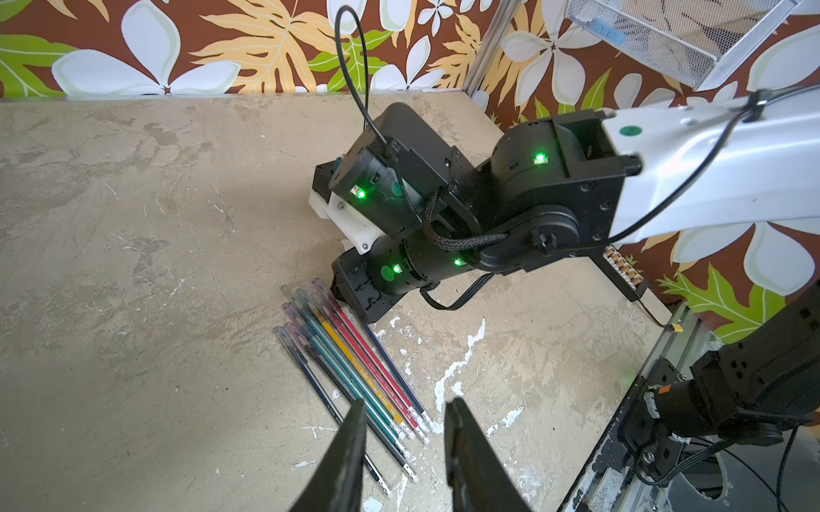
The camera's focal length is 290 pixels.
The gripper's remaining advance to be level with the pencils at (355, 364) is 17.1 cm.
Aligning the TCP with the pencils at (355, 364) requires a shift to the left.
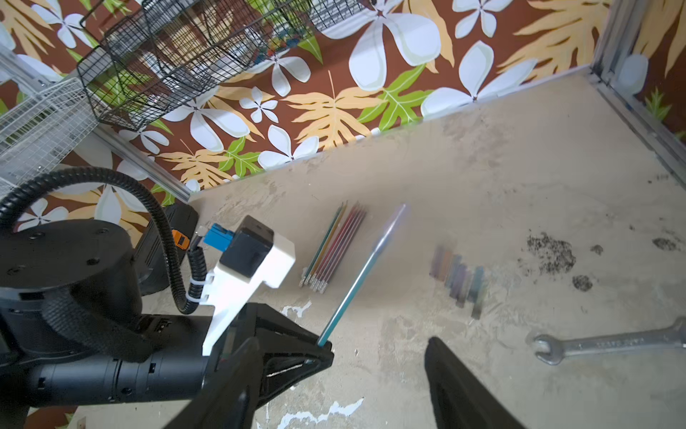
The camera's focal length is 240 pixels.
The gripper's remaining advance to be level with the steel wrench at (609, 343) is 11.2 cm.
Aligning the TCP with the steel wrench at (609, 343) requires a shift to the right.
